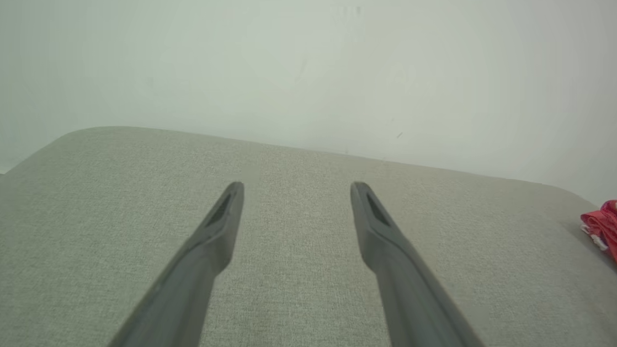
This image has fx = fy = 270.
- point (x=32, y=38) depth: 479 mm
- point (x=203, y=41) camera distance: 513 mm
- point (x=304, y=346) or point (x=341, y=249) in front: point (x=304, y=346)
- point (x=259, y=100) depth: 587 mm
- point (x=464, y=279) depth from viewpoint: 293 mm
